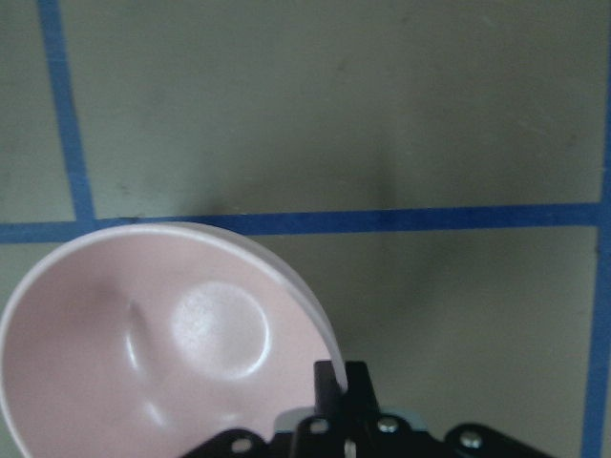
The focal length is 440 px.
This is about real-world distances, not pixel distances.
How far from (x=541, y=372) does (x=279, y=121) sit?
0.554 ft

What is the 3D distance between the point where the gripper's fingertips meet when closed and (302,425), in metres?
0.05

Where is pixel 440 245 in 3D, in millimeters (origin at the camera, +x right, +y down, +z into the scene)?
(60, 7, 199)

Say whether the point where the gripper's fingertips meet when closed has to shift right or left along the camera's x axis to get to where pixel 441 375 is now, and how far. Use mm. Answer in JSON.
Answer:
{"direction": "right", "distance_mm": 52}

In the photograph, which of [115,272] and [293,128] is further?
[293,128]

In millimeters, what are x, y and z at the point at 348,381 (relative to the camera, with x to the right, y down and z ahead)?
(14, 49, 144)

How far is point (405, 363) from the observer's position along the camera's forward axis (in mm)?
212

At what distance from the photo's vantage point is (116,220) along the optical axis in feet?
0.68

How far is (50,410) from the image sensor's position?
0.16 metres

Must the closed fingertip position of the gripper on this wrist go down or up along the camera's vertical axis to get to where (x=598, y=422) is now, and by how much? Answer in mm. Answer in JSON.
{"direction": "down", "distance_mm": 35}

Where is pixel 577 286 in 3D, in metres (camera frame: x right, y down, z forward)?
(0.122, 0.025, 0.199)

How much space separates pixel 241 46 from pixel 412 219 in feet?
0.34

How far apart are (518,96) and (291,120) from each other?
95 millimetres

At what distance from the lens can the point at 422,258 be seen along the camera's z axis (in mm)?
201

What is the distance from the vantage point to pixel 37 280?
0.13m

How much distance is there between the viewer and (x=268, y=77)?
0.19m

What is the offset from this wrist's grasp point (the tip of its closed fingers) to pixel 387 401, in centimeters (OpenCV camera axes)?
(2.7, 2.6, 5.6)

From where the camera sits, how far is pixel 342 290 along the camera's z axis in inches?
8.12

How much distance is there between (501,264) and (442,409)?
7.7cm

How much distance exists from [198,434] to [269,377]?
0.124 feet

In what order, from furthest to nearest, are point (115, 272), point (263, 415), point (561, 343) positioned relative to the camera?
point (561, 343)
point (263, 415)
point (115, 272)

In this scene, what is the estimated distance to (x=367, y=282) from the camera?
0.20 m

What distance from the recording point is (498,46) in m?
0.18

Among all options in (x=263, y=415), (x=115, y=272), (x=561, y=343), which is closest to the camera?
(x=115, y=272)

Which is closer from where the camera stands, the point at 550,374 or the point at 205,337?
the point at 205,337

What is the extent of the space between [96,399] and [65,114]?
0.12m

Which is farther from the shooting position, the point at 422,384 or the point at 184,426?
the point at 422,384
